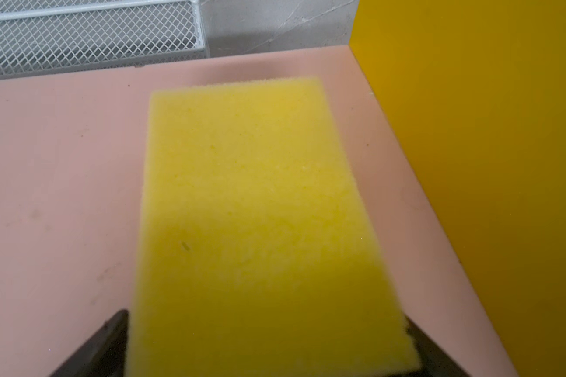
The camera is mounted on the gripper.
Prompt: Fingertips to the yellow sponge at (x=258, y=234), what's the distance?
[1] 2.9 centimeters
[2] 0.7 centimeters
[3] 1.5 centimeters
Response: 1

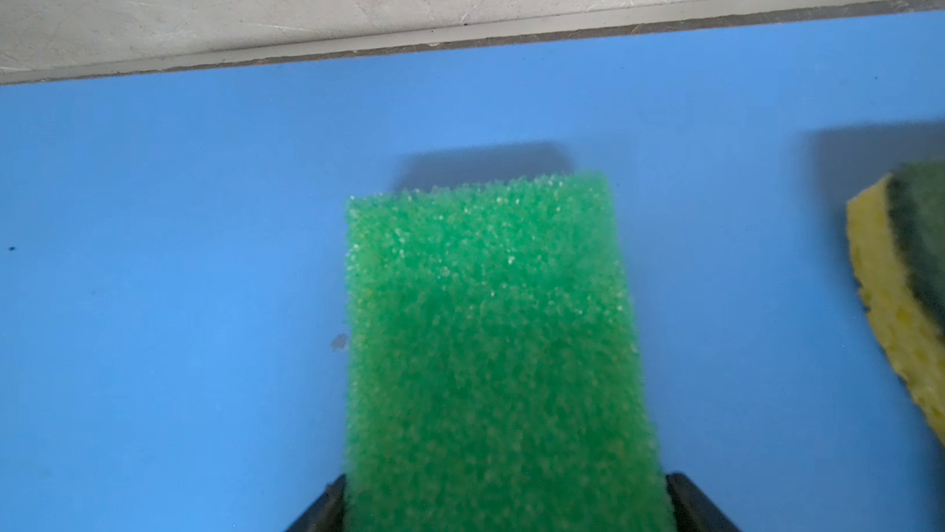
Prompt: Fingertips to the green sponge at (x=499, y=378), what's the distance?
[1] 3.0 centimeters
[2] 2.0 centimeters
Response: 1

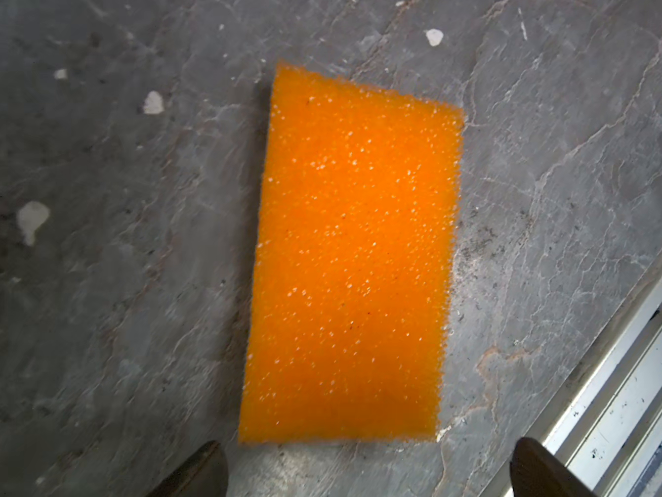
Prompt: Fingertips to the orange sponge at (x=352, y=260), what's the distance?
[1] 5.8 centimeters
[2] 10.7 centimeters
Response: 1

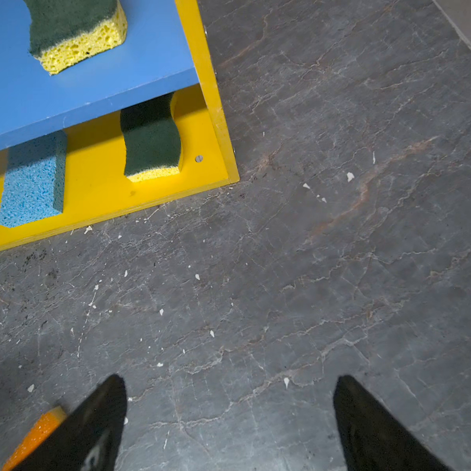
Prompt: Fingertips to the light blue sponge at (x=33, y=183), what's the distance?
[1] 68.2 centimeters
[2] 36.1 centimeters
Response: 2

